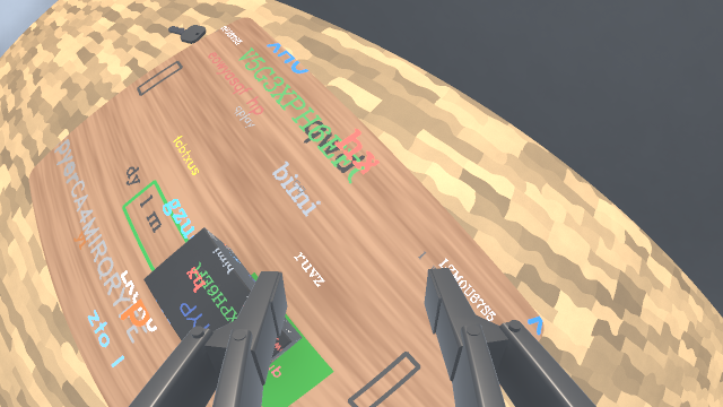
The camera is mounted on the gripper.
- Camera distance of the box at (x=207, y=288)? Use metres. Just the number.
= 0.137
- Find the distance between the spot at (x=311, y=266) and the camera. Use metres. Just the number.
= 0.192
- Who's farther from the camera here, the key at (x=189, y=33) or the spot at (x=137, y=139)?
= key at (x=189, y=33)
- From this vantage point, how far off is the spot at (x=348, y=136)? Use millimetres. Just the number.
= 227
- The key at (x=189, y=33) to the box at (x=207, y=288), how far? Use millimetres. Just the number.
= 255
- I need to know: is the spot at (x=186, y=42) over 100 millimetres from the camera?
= yep
